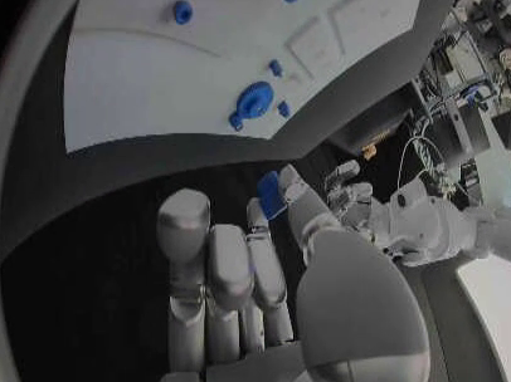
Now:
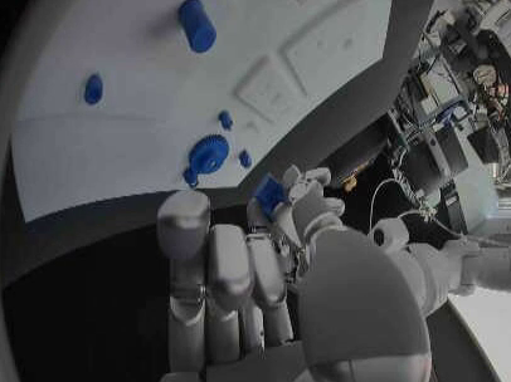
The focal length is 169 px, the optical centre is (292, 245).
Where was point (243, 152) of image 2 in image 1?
[282, 103]
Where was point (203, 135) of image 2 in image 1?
[254, 80]
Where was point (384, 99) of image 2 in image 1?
[410, 68]
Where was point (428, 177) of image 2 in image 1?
[449, 152]
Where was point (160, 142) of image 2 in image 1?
[217, 81]
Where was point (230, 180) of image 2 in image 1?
[269, 128]
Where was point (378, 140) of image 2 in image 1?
[400, 109]
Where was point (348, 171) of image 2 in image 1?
[368, 138]
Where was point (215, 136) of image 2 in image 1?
[264, 83]
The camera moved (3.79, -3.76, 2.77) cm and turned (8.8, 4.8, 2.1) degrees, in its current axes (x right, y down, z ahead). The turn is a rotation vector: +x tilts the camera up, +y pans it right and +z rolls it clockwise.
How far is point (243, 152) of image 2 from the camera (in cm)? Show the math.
In image 1: (282, 103)
Lens distortion: too large to triangulate
Depth ~ 27.2 cm
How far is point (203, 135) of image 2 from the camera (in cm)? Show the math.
In image 1: (254, 80)
Lens distortion: too large to triangulate
Depth ~ 18.0 cm
